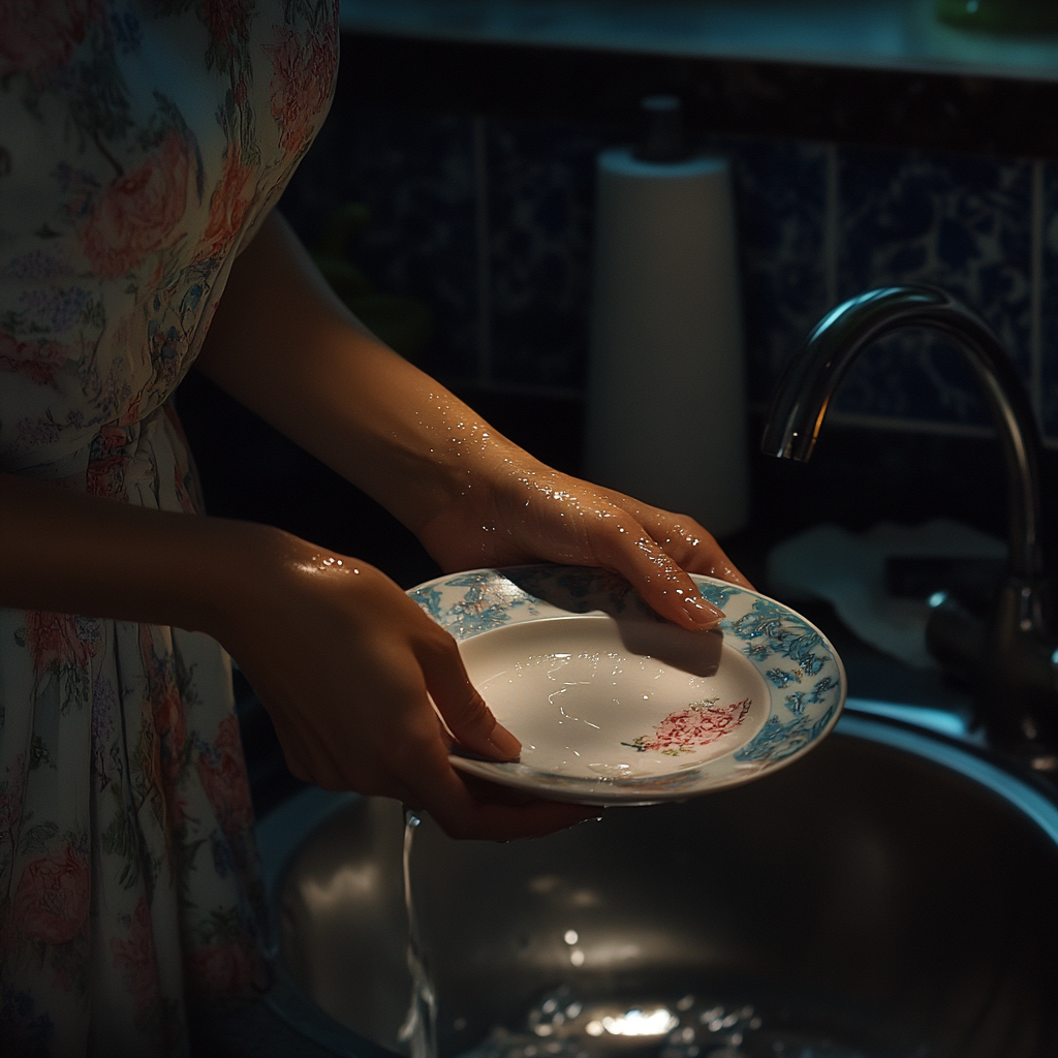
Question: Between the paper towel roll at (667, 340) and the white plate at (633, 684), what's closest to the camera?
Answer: the white plate

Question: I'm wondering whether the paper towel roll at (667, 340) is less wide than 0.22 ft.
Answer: no

